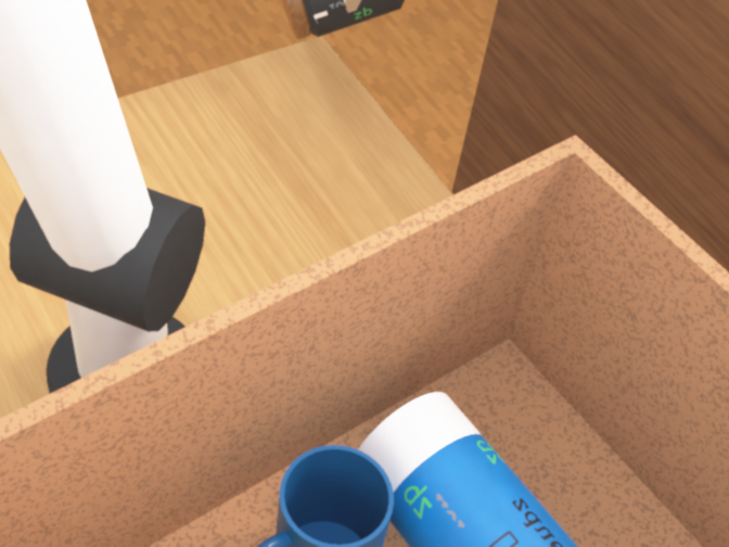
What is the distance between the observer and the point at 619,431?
843 millimetres

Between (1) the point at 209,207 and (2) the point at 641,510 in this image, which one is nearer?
(2) the point at 641,510

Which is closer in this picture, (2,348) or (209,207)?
(2,348)

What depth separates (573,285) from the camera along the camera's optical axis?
814 millimetres

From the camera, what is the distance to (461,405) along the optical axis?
87.3cm

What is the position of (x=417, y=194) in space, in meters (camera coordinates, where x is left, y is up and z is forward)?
(-0.048, 0.072, 1.014)

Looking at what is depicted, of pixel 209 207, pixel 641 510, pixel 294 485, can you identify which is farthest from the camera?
pixel 209 207

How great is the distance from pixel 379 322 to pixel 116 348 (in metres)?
0.181

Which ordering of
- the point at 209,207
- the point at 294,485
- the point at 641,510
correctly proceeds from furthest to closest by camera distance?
the point at 209,207, the point at 641,510, the point at 294,485

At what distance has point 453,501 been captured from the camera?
0.726 metres

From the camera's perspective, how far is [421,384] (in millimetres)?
872

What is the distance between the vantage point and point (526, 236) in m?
0.797

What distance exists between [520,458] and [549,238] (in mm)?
171

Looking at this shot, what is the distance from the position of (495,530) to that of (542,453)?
15.2 cm

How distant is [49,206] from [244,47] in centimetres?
190.2

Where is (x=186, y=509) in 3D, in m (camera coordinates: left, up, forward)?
(0.124, -0.164, 0.768)

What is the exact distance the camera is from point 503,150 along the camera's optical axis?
137.0 centimetres

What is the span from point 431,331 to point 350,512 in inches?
5.61

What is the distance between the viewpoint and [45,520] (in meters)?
0.658

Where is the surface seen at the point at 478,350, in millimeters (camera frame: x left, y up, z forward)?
(-92, -62, 895)

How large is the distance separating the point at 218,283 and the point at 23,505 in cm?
32.9

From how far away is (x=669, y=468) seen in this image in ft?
2.661
